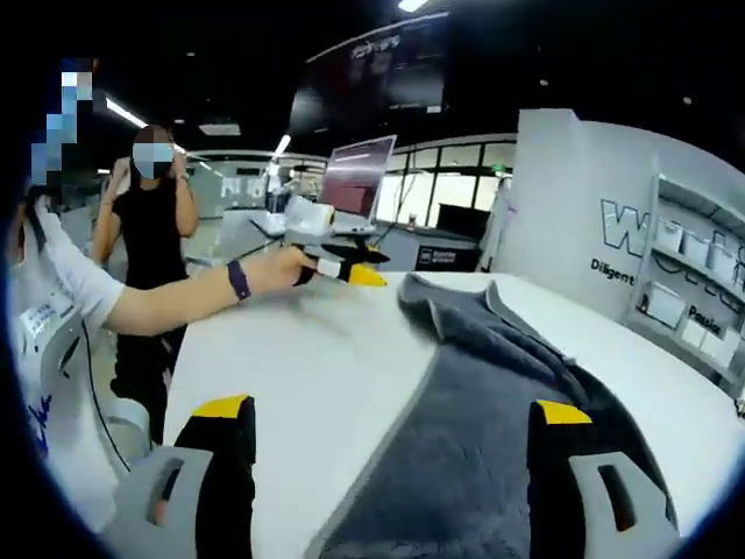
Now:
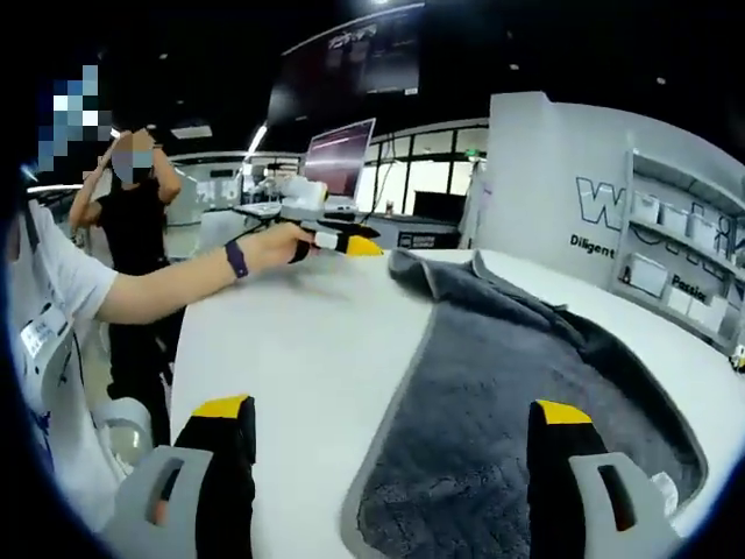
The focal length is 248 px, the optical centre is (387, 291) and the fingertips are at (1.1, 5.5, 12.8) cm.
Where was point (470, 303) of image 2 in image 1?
[476, 349]
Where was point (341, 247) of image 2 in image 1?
[344, 275]
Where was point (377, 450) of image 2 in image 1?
[350, 501]
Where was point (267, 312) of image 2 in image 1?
[264, 340]
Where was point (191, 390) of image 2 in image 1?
[186, 408]
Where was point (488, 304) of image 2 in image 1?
[494, 352]
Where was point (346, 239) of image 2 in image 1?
[348, 268]
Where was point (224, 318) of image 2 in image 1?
[224, 339]
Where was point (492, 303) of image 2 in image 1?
[498, 351]
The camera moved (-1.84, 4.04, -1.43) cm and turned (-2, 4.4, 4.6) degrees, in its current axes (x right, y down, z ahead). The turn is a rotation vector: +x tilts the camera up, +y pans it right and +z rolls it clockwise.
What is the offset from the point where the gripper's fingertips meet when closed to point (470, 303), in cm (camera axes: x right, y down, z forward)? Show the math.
Match in image 1: (476, 349)
Lens distortion: too large to triangulate
Depth ~ 36.1 cm
Right of the camera ~ 12.6 cm
Down from the camera ~ 1.7 cm
Offset = (right, down, depth) - fingertips = (12.6, 1.7, 36.1) - (1.1, 5.5, 12.8) = (11.5, -3.8, 23.3) cm
Would the fingertips close on that exact spot? no
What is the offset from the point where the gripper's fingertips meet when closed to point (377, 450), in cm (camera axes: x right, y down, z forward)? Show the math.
Match in image 1: (350, 501)
Lens distortion: too large to triangulate
Depth ~ 13.9 cm
Right of the camera ~ -0.7 cm
Down from the camera ~ 10.4 cm
Offset = (right, down, depth) - fingertips = (-0.7, 10.4, 13.9) - (1.1, 5.5, 12.8) = (-1.8, 4.9, 1.1) cm
Would the fingertips close on that exact spot? no
